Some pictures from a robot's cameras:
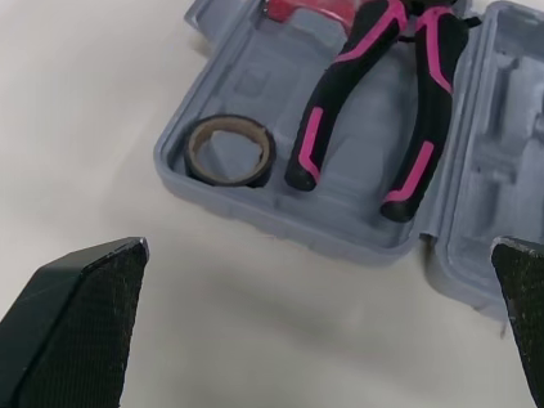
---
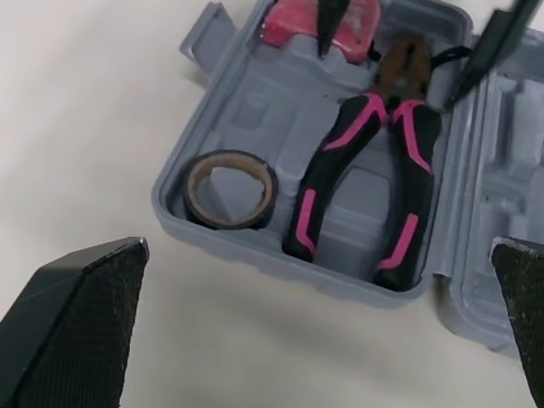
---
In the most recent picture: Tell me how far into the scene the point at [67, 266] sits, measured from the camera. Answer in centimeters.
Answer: 7.5 cm.
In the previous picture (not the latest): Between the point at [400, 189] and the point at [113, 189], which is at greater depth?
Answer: The point at [113, 189].
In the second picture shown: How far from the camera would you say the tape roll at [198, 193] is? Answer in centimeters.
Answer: 22.8 cm.
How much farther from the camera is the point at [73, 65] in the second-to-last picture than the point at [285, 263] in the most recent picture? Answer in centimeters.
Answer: 7.1 cm.
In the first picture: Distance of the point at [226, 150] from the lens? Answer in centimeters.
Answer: 24.0 cm.
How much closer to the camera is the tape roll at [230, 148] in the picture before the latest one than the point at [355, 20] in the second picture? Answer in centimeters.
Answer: 4.2 cm.
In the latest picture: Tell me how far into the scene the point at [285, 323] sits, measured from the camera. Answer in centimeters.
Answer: 20.5 cm.
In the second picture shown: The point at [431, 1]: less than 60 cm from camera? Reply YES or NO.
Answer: YES.
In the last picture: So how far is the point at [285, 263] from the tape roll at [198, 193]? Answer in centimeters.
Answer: 5.4 cm.
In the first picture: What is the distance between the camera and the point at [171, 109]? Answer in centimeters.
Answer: 26.0 cm.
